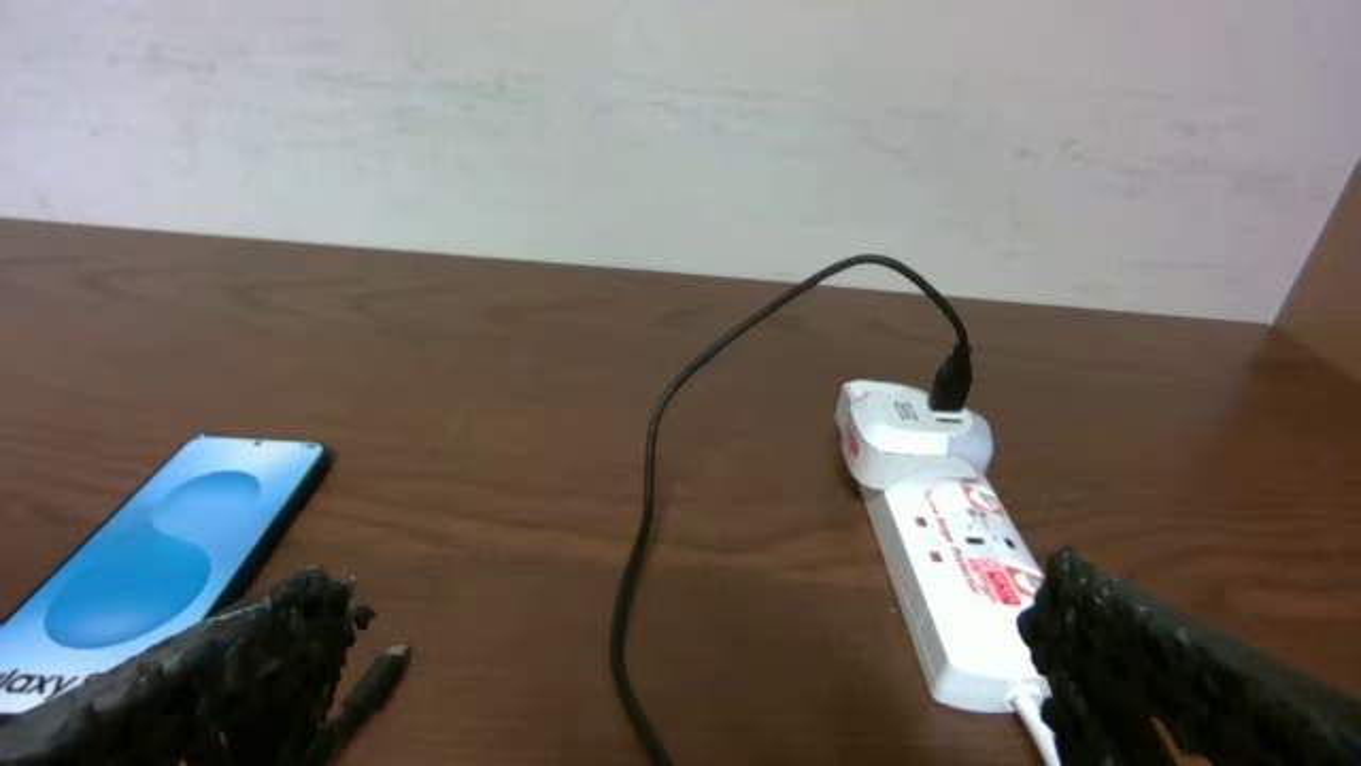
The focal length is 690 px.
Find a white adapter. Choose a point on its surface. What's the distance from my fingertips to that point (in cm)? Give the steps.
Where the fingertips would meet: pixel (672, 633), depth ≈ 9.5 cm
White adapter: pixel (915, 450), depth ≈ 34.3 cm
Ahead = object depth - fingertip depth = 34.3 - 9.5 = 24.8 cm
Right of the fingertips ≈ 12.0 cm
Down from the fingertips ≈ 0.0 cm
Distance = √(ahead² + right² + down²) = √(24.8² + 12.0² + 0.0²) = 27.6 cm
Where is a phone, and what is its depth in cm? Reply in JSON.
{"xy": [173, 556], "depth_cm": 28.8}
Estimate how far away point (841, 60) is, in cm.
51.4
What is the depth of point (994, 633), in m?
0.271
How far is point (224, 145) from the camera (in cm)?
55.9
